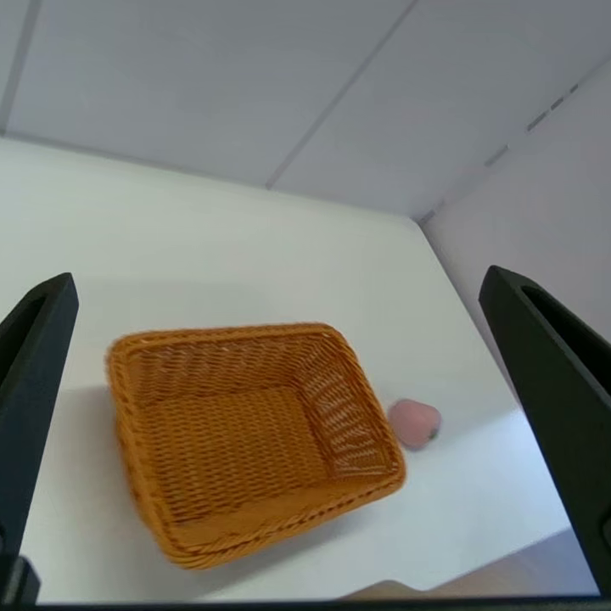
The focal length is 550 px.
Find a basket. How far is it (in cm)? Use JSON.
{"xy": [259, 444], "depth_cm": 56.5}
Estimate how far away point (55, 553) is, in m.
0.43
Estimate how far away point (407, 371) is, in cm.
80.5
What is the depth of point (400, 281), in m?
0.93
